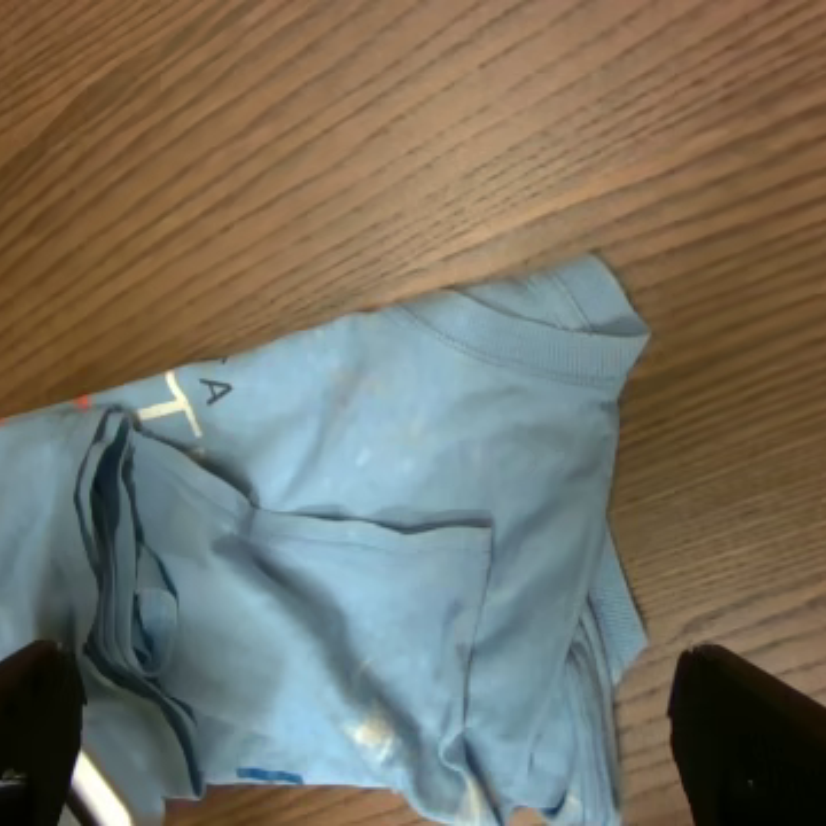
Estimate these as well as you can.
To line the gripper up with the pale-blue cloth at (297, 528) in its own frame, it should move 1.3 in left and 3.8 in down.
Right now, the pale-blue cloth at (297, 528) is 8.1 in from the gripper tips.
